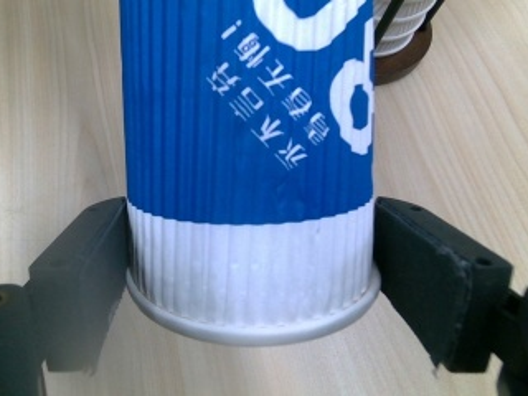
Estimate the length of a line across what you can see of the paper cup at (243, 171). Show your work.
Real span: about 5.2 cm
Edge pixels: (128, 174), (370, 168)
Span in pixels = sqrt((370 - 128)^2 + (174 - 168)^2) = 242 px
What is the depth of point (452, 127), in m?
0.250
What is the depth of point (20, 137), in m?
0.236
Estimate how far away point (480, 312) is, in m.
0.066
